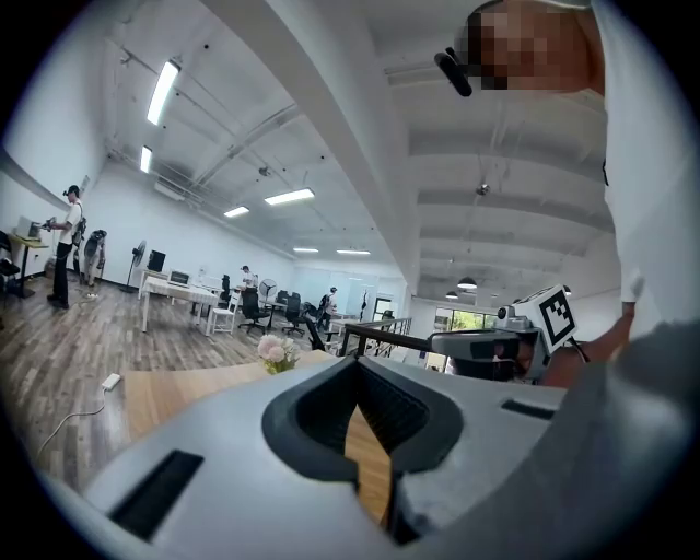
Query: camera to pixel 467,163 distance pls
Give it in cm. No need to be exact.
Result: Approx. 206 centimetres
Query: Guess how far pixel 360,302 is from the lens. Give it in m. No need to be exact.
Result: Approx. 5.44 metres
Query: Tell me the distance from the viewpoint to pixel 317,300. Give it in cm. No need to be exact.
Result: Approx. 560 centimetres
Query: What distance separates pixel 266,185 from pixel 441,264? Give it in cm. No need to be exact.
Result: Approx. 622 centimetres
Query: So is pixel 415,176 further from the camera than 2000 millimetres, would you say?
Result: Yes
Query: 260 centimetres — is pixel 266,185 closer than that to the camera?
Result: No
